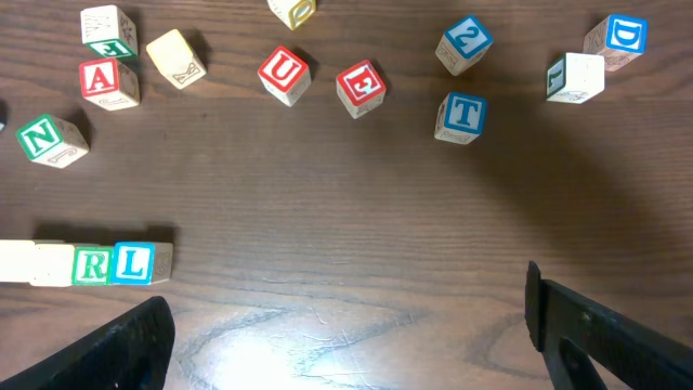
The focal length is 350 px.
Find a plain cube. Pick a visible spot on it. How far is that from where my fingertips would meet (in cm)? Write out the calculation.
Where the fingertips would meet: pixel (342, 322), depth ≈ 9.5 cm
Plain cube: pixel (576, 72), depth ≈ 27.5 cm
Forward = object depth - fingertip depth = 27.5 - 9.5 = 18.0 cm
Right of the fingertips ≈ 18.5 cm
Down from the fingertips ≈ -13.1 cm
Distance = √(forward² + right² + down²) = √(18.0² + 18.5² + (-13.1)²) = 28.9 cm
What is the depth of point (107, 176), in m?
0.30
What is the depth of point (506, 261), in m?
0.29
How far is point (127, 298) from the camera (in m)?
0.28
